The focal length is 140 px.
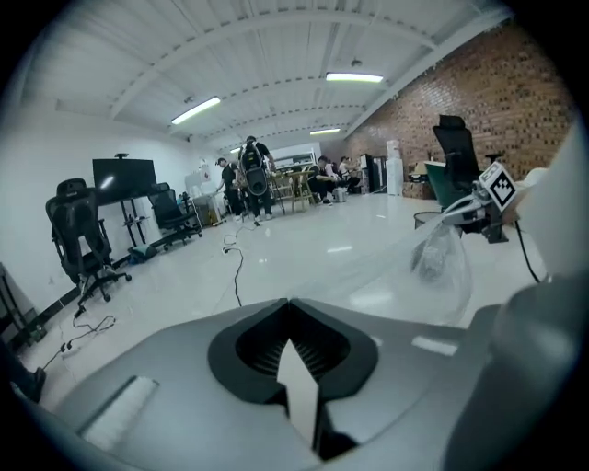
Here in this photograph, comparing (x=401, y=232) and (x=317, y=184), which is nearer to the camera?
(x=401, y=232)

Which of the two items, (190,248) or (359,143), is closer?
(190,248)

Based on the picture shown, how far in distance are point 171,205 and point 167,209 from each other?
120 millimetres

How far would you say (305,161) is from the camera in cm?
508.5

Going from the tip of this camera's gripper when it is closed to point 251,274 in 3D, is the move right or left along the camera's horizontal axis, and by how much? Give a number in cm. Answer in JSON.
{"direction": "left", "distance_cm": 24.7}

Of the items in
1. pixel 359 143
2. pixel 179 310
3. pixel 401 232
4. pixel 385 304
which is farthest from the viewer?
pixel 359 143

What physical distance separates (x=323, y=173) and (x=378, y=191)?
186.9cm

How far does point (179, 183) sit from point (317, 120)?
5.042m

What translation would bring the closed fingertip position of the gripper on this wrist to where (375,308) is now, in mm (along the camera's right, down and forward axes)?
(307, 222, 319)

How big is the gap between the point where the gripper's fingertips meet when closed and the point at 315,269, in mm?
688

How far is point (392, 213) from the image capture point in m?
1.472

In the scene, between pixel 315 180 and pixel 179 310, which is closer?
pixel 179 310

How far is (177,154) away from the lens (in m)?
2.900

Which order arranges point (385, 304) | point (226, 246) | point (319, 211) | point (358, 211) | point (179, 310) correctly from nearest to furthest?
1. point (385, 304)
2. point (179, 310)
3. point (226, 246)
4. point (358, 211)
5. point (319, 211)

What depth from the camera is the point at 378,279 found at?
566 millimetres

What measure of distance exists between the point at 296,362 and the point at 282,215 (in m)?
2.410

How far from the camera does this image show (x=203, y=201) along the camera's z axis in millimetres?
3309

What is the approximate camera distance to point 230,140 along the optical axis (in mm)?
4380

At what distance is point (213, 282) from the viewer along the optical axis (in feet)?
2.606

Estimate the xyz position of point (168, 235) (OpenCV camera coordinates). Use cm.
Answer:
(-260.7, 4.2, 243.4)

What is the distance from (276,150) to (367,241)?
17.817 ft

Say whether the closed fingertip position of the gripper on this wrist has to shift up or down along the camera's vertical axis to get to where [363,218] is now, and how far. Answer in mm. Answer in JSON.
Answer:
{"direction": "up", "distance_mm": 236}

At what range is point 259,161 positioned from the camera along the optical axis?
2.082 meters

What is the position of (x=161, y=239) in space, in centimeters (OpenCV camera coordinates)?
(-270.9, 11.9, 231.1)

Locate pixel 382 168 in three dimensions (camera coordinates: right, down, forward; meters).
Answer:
(2.527, -1.796, 3.206)

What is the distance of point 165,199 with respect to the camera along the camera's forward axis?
198.9cm

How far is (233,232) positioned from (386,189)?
3.916m
